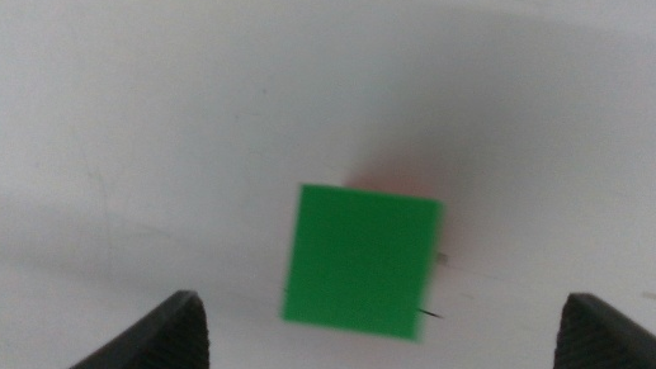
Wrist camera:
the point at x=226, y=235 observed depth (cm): 31.8
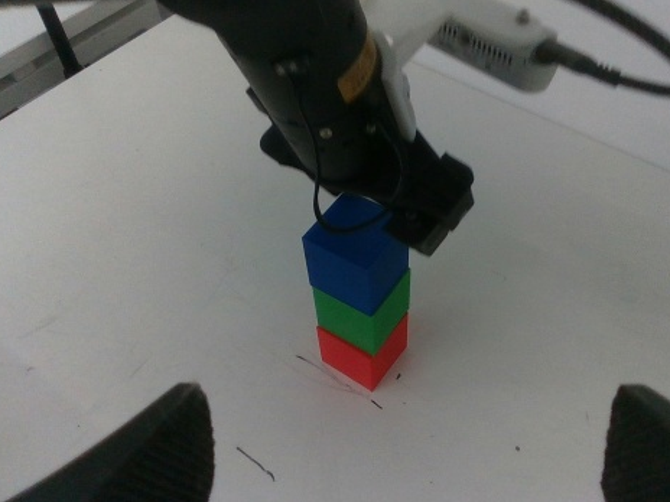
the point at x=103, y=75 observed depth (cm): 78.8
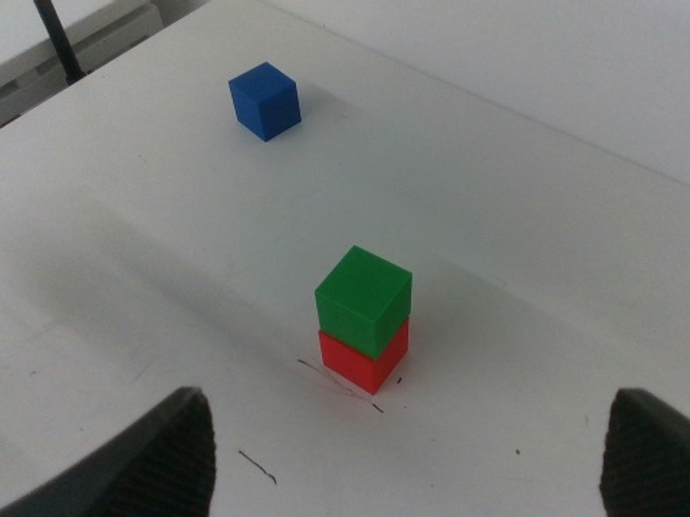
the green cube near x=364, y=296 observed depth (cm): 43.6
